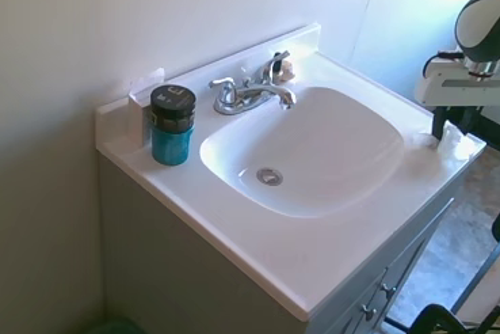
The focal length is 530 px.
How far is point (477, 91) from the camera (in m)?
0.957
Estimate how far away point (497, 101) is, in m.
0.979
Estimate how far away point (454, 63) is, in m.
0.927
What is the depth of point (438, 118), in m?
0.995
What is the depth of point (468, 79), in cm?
93.9
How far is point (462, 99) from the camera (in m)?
0.961
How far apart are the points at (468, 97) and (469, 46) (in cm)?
19.7
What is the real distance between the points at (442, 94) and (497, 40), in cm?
19.8
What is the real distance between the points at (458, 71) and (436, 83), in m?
0.041
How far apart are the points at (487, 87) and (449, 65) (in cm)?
9.4
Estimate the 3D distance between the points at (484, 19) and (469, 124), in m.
0.294
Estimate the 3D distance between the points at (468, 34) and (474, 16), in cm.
2.5
